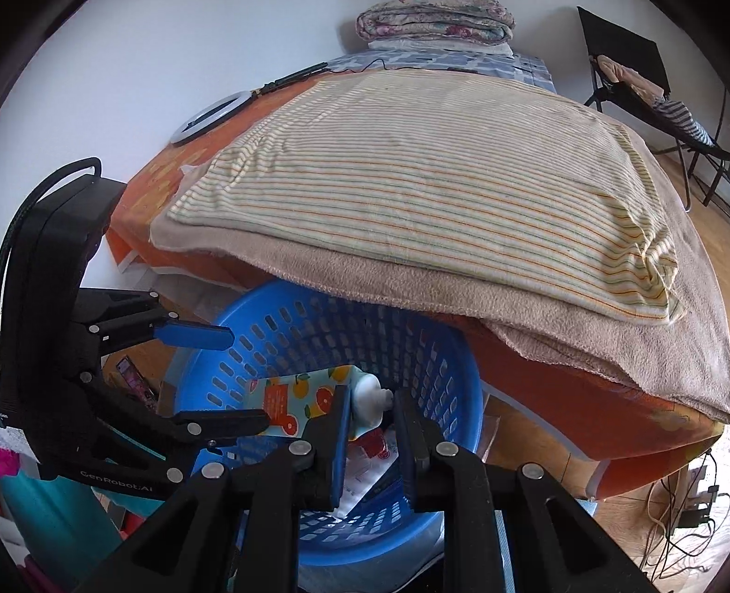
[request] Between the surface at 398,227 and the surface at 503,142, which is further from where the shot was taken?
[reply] The surface at 503,142.
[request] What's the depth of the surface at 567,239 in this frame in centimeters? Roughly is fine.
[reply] About 17cm.
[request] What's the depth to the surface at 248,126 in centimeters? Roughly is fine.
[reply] About 44cm.
